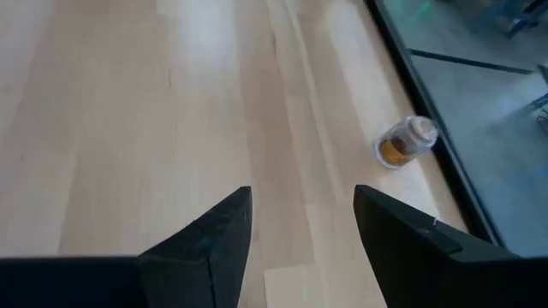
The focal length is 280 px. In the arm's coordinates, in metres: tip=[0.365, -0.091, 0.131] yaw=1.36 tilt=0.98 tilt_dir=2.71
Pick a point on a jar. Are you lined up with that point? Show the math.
Jar: at (409, 138)
Going straight down, the gripper lands at: (233, 267)
Offset right in the picture ≈ 0.162 m
Offset up in the picture ≈ 0.127 m
Picture right, in the arm's axes = (cos(yaw), sin(yaw)) = (cos(1.36), sin(1.36)) = (0.209, 0.978)
Picture up, in the arm's axes = (-sin(yaw), cos(yaw)) = (-0.978, 0.209)
Move = offset right * picture right + offset up * picture up = 0.162 * (0.209, 0.978) + 0.127 * (-0.978, 0.209) = (-0.090, 0.185) m
New position = tip + move = (0.365, -0.091) + (-0.090, 0.185) = (0.275, 0.094) m
Length of the move = sqrt((-0.090)^2 + 0.185^2) = 0.206 m
Lined up (within 0.02 m)? 0.206 >= 0.02, so no
